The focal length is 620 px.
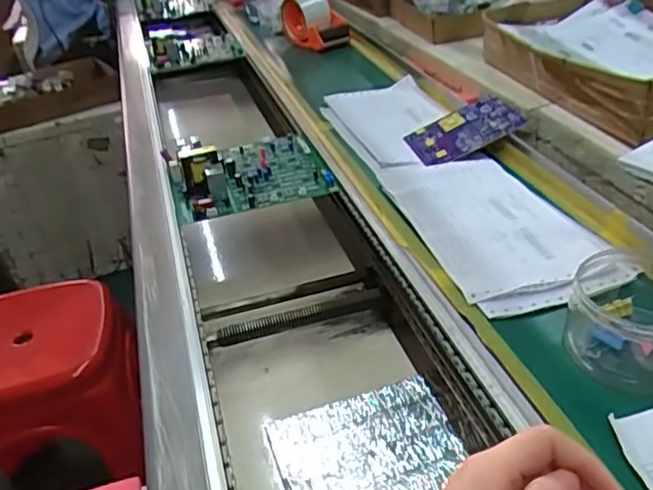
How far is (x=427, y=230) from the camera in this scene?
0.592 metres

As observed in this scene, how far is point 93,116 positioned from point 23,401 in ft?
3.665

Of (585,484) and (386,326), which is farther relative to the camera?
(386,326)

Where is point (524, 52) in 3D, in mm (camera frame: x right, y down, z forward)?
(244, -236, 764)

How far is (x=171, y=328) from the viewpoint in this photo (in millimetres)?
521

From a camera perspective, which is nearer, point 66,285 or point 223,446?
point 223,446

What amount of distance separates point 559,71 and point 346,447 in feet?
1.608

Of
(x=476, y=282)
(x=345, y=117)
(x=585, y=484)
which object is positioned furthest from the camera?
(x=345, y=117)

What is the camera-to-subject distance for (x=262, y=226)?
2.521 feet

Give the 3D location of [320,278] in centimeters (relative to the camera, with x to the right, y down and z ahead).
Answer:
(-0.7, 3.7, 68.6)

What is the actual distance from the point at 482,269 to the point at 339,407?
0.589 feet

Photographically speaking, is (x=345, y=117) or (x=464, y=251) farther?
(x=345, y=117)

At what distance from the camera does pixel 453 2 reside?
1.049 metres

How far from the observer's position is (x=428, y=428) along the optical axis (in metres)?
0.531

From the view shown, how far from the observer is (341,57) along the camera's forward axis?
1206 millimetres

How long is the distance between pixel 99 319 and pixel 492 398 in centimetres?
82.5

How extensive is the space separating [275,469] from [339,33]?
2.782 feet

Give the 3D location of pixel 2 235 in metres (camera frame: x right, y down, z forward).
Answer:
(-0.955, -0.026, 1.866)

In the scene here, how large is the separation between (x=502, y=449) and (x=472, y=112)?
553 millimetres

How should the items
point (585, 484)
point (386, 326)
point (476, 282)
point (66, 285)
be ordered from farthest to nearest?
point (66, 285), point (386, 326), point (476, 282), point (585, 484)

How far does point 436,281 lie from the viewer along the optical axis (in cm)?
52.7

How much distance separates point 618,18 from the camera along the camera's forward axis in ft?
2.718

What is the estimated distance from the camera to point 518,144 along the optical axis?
70.4 centimetres
